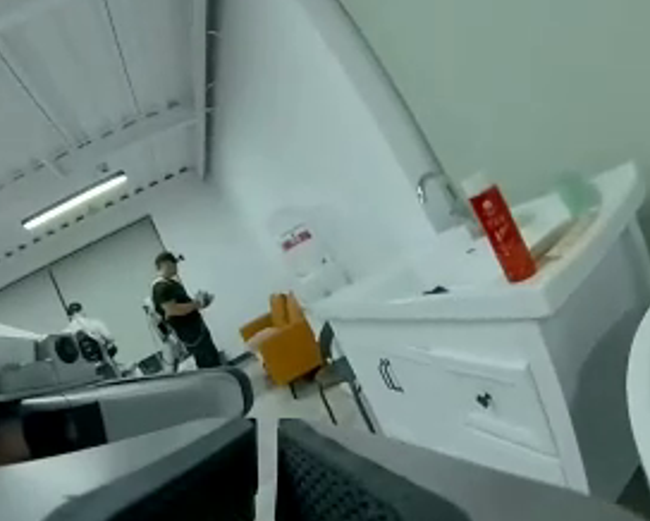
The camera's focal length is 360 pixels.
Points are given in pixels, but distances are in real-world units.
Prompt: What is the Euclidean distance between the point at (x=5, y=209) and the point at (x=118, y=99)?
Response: 1.68 metres.

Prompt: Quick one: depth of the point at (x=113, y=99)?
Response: 2.65 metres.

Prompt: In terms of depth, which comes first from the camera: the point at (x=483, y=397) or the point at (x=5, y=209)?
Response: The point at (x=483, y=397).

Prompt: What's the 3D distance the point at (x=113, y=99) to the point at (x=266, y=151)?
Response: 1.52 metres.

